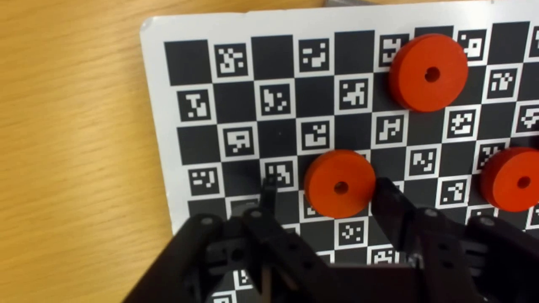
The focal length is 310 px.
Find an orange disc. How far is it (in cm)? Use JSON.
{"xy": [339, 177], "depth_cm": 15.7}
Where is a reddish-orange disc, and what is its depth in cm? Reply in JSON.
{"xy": [429, 65], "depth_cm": 14.5}
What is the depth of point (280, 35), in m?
0.145
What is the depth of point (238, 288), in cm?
18.2
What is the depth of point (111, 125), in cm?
16.7
